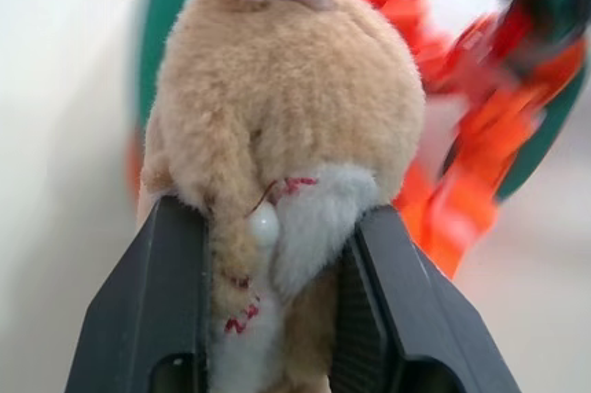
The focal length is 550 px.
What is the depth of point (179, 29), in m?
0.08
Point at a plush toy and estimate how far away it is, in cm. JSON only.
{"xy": [285, 114], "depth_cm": 7.4}
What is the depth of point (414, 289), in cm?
6.5
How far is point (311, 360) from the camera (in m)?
0.08
